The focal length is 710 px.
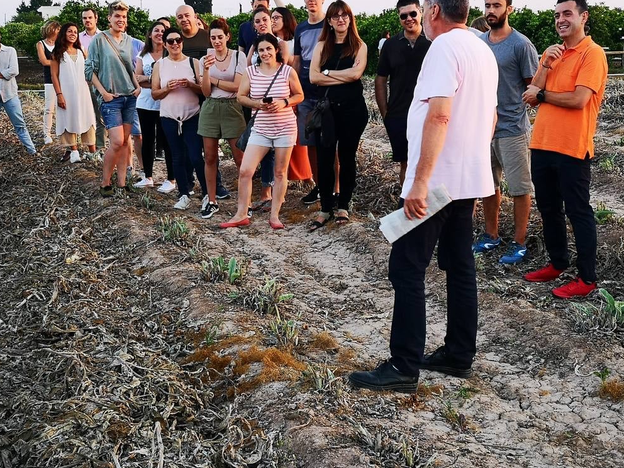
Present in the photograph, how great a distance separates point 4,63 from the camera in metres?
10.4

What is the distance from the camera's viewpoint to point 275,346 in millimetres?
4426

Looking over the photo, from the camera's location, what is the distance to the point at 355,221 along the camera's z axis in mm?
7110

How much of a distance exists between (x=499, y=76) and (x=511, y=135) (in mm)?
493

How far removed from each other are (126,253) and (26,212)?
71.4 inches

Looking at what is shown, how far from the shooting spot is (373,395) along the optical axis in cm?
387

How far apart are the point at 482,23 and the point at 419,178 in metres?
4.33

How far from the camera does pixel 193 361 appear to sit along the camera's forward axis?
4328 mm

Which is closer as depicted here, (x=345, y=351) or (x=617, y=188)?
(x=345, y=351)

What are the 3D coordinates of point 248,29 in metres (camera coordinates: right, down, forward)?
(-0.75, -2.42, 8.31)

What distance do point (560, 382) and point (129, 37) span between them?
6285 mm

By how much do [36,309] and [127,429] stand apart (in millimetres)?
1876

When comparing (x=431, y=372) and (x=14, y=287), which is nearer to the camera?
(x=431, y=372)

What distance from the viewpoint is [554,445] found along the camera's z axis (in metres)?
3.50

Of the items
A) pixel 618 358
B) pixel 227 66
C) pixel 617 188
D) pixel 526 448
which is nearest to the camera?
pixel 526 448

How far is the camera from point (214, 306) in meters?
5.05

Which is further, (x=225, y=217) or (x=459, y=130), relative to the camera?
(x=225, y=217)

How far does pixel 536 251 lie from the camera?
625 centimetres

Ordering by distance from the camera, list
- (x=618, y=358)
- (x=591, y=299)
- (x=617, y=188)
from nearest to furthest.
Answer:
1. (x=618, y=358)
2. (x=591, y=299)
3. (x=617, y=188)

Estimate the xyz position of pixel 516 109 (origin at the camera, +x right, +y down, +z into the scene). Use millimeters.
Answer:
(1658, -1009, 5743)

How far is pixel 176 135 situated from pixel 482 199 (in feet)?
10.9

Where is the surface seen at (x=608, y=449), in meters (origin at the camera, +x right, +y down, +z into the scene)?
(1.43, 1.04, 3.44)

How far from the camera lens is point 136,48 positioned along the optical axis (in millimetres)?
8686
